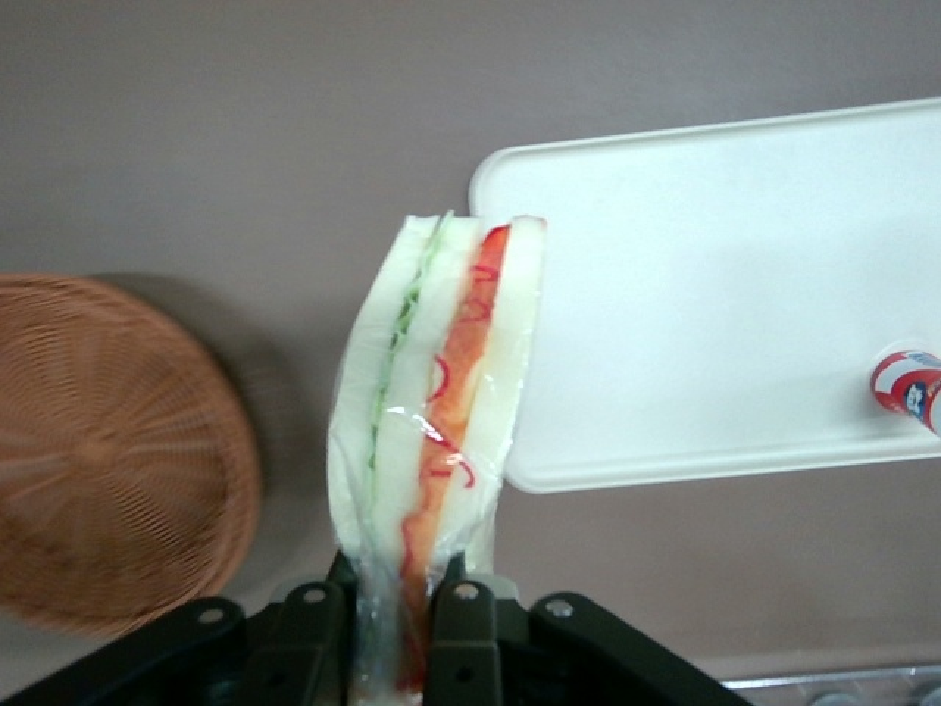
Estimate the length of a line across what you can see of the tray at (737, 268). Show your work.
Physical span ≈ 27.1 cm
Opposite edges: (702, 128), (742, 474)
Apparent span = √((742 - 702)² + (474 - 128)²) = 348 px
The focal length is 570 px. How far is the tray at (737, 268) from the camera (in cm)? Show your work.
Distance = focal length × physical span / apparent span = 570 × 27.1 / 348 = 44.4 cm
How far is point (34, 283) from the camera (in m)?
0.390
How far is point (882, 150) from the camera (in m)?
0.404
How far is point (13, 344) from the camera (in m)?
0.442
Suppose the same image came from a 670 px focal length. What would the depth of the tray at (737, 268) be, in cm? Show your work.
Distance = focal length × physical span / apparent span = 670 × 27.1 / 348 = 52.2 cm
